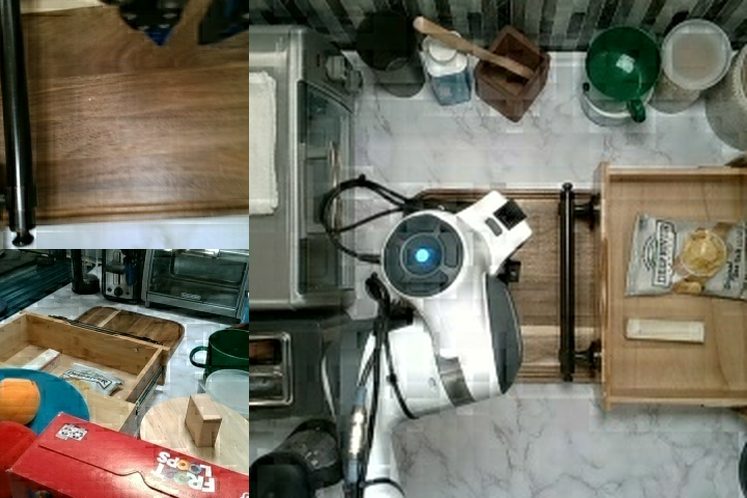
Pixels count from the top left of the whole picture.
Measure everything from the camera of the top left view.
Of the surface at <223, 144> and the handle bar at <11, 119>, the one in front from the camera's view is the handle bar at <11, 119>.
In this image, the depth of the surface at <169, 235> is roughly 32.7 cm.
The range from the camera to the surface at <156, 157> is 32.4 cm.
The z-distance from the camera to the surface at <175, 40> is 33.0 cm.
